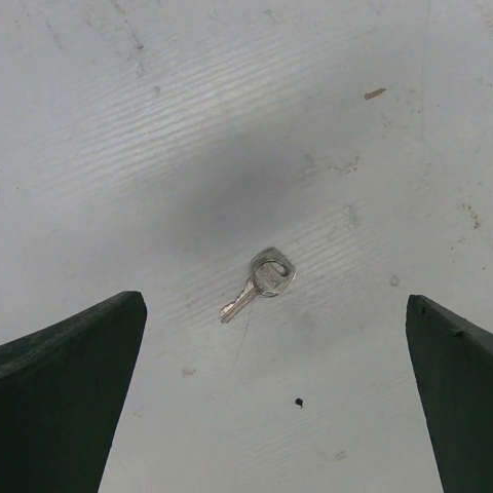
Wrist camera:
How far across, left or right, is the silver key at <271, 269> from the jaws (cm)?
Left by 0.6 cm.

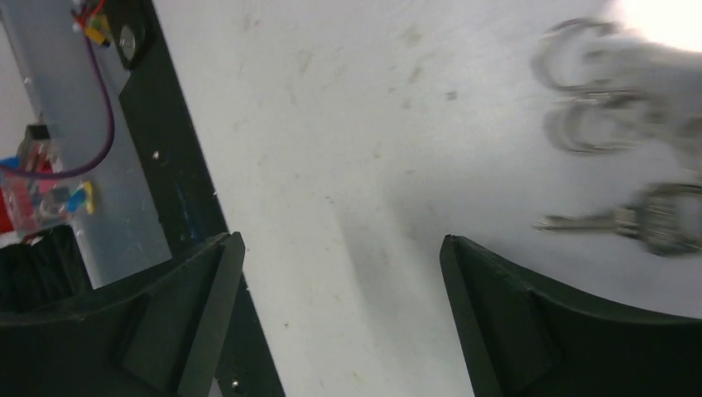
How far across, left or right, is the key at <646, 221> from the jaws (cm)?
Right by 10.7 cm.

